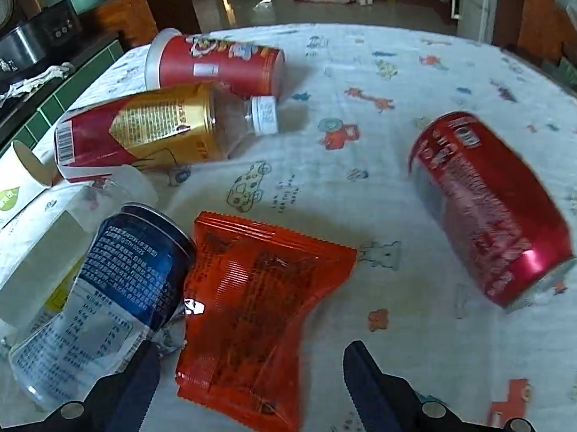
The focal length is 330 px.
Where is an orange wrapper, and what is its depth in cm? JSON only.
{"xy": [261, 305], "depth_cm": 14.3}
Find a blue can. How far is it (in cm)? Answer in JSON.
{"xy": [122, 289], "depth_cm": 13.9}
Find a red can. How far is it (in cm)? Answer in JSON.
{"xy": [490, 204], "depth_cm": 12.6}
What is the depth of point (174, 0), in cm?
85.4
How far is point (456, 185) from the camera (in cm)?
14.4
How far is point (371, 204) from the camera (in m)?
0.21
